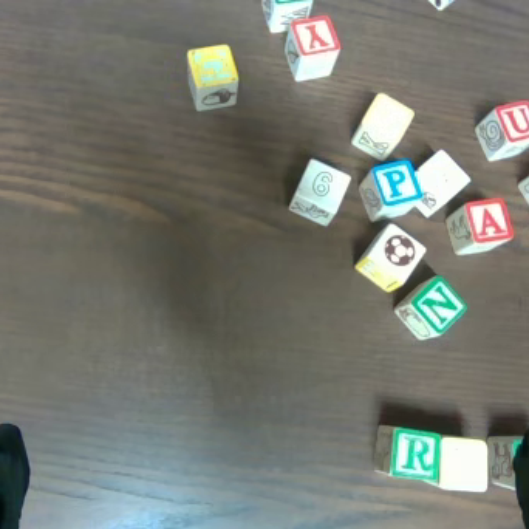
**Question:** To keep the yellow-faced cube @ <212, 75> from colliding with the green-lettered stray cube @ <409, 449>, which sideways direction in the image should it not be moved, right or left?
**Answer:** Right.

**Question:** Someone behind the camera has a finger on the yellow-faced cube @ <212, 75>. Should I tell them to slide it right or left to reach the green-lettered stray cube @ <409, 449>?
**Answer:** Right.

